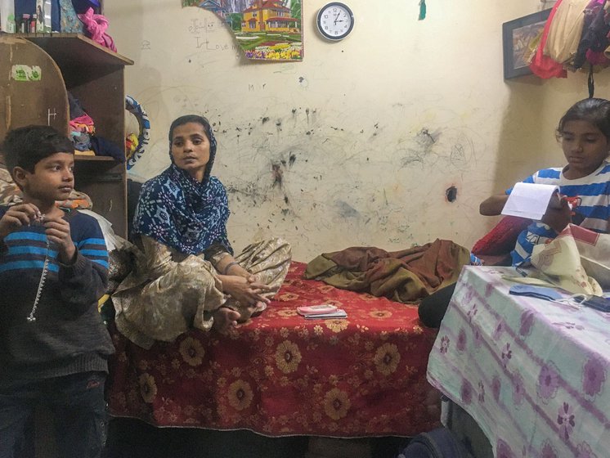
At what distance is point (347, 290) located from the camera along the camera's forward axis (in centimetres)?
218

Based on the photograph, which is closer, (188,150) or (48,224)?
(48,224)

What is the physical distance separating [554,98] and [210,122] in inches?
71.3

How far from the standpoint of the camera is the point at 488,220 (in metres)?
2.63

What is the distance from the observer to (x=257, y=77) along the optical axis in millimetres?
2537

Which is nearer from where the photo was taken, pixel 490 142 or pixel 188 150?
pixel 188 150

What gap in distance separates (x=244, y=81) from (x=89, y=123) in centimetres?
90

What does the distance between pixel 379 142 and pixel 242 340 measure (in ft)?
4.62

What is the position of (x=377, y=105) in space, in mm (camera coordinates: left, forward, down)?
(-390, 2539, -664)

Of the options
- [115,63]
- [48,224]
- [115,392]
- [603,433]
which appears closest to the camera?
[603,433]

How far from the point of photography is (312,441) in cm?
166

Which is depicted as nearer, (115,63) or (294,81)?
(115,63)

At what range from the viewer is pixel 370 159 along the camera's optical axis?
2.57 metres

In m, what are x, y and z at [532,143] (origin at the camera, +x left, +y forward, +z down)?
(-1.23, 2.55, -0.46)

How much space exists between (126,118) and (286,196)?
3.23 ft

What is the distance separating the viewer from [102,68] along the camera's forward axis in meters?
2.04

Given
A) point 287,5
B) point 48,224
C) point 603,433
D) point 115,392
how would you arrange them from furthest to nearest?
point 287,5 > point 115,392 > point 48,224 > point 603,433

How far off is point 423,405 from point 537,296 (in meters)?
0.74

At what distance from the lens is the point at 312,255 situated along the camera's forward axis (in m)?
2.67

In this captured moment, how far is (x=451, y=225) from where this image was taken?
2.62 meters

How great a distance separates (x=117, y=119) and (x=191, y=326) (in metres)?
1.03

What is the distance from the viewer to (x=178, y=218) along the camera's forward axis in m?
1.73

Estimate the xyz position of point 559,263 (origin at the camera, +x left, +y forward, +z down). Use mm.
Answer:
(-606, 1119, 83)
